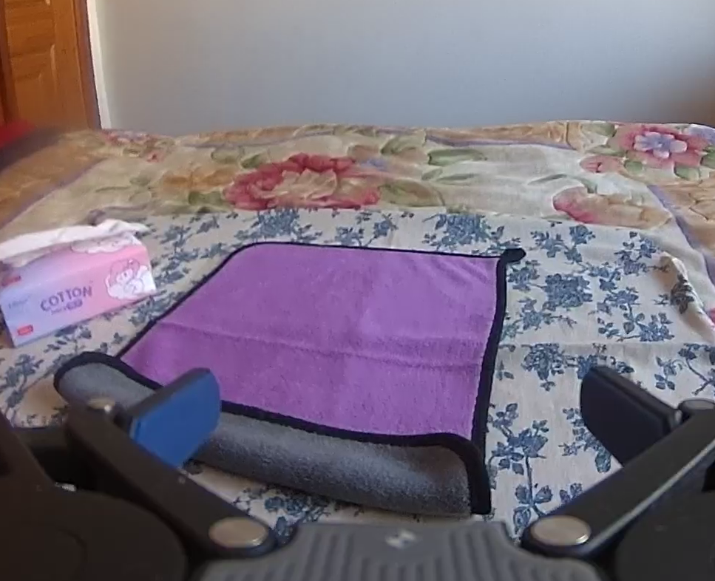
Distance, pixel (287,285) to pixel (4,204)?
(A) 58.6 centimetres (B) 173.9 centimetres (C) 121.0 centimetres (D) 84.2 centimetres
(A)
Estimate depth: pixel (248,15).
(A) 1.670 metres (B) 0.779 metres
(A)
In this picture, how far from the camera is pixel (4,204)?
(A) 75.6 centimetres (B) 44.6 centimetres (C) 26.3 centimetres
(A)
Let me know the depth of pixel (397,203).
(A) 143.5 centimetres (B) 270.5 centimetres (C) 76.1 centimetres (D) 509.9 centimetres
(C)
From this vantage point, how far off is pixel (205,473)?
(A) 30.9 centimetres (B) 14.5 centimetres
(A)
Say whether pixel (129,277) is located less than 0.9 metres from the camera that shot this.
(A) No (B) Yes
(B)
